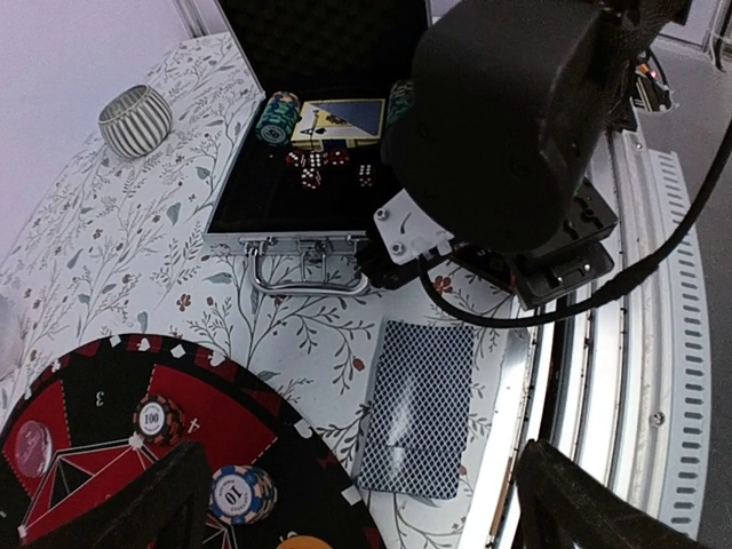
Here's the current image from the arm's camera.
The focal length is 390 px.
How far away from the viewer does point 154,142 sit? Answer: about 45.6 centimetres
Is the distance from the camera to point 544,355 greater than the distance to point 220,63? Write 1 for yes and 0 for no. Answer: 0
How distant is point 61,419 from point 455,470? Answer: about 36.5 centimetres
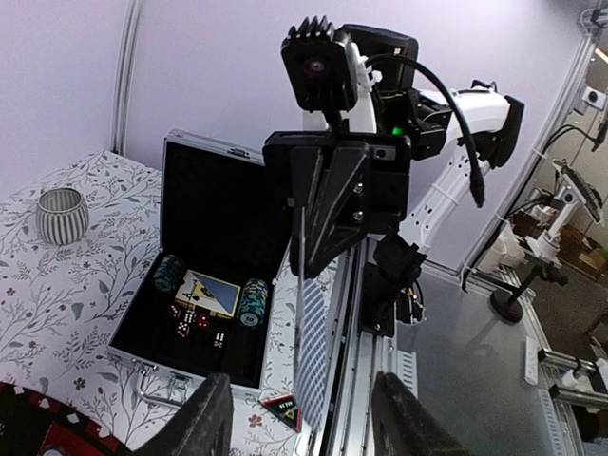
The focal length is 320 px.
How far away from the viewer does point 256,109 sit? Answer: about 70.8 centimetres
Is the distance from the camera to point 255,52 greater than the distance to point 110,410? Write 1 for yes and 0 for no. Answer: 1
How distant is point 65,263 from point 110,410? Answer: about 27.0 centimetres
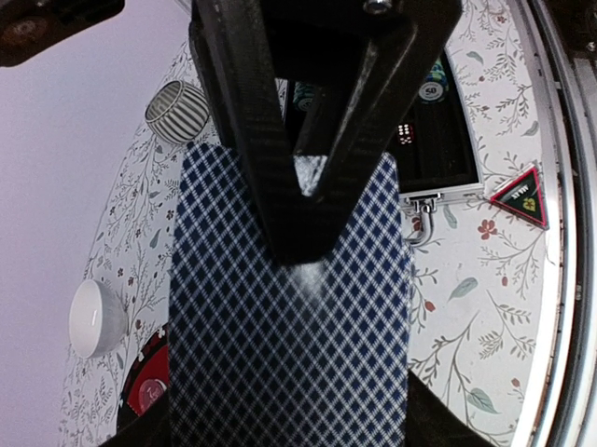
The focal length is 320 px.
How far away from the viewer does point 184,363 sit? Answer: about 6.6 centimetres
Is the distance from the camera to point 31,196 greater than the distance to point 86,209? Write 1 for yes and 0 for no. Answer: 0
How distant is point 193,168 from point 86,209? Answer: about 60.1 centimetres
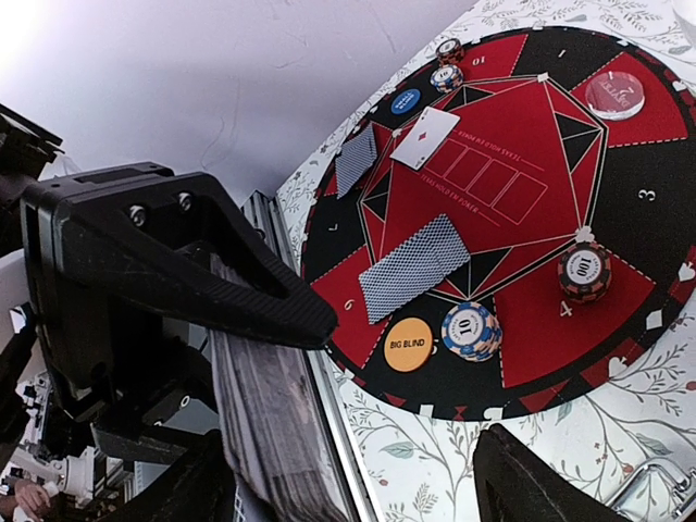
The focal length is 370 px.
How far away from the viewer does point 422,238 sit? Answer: about 35.5 centimetres
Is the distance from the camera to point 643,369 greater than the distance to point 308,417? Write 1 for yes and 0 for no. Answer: 1
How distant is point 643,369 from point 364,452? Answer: about 23.4 centimetres
